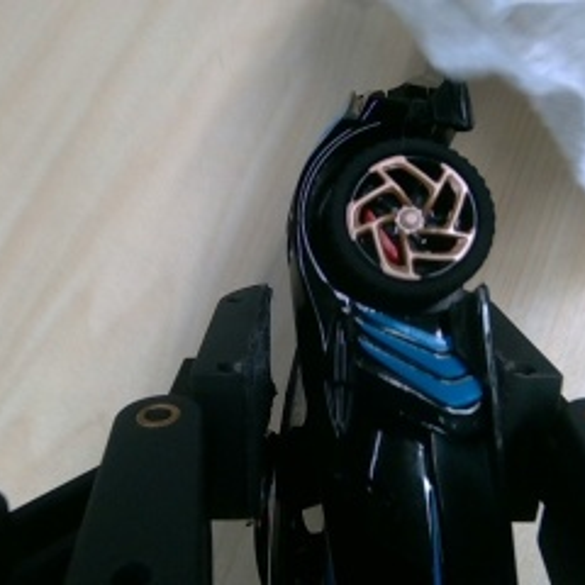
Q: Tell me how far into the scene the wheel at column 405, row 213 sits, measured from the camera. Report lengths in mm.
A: Approx. 85 mm
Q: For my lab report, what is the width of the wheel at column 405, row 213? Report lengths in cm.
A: Approx. 2.7 cm
